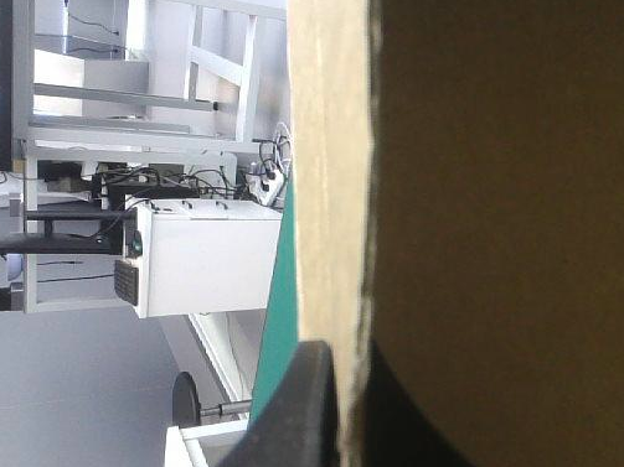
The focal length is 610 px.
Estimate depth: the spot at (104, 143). 2.60 metres
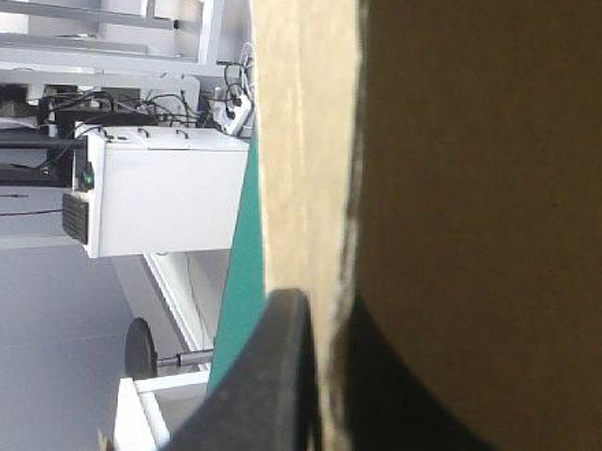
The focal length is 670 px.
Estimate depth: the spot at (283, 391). 0.08 metres
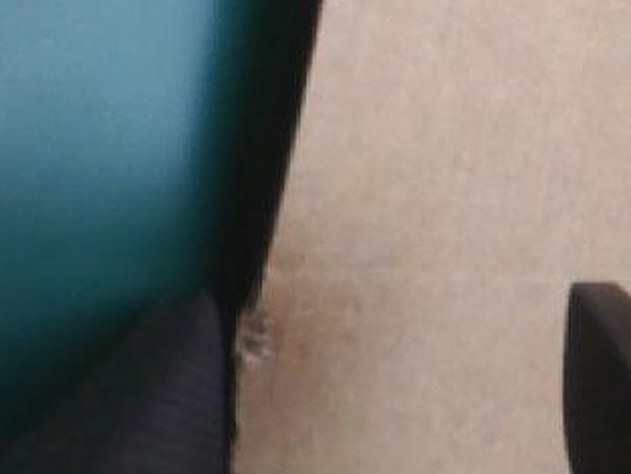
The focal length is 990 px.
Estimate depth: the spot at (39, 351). 0.12 metres
